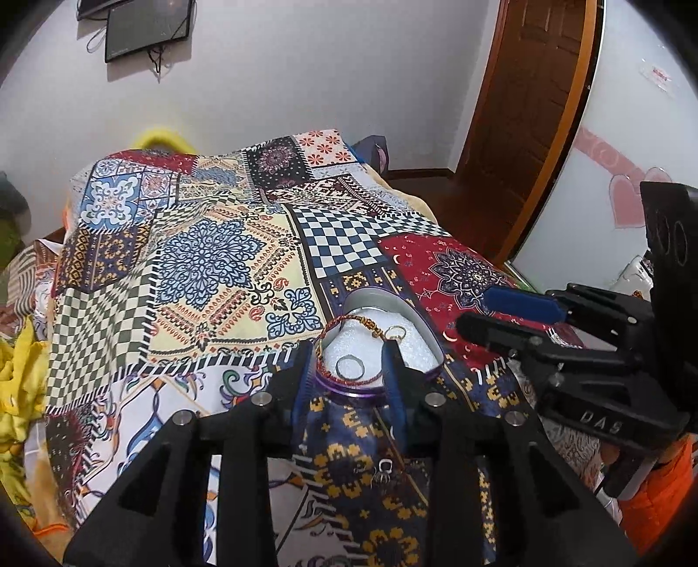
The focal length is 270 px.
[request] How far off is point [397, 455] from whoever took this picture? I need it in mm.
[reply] 161 mm.
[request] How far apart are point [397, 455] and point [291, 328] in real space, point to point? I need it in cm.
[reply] Roughly 14.0 cm in a straight line.
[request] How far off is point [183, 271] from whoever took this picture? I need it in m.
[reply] Looks like 0.244 m.
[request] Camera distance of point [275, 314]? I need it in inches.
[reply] It's about 9.5 in away.
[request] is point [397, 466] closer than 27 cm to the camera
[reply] Yes.
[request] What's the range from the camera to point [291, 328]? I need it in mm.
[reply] About 235 mm.
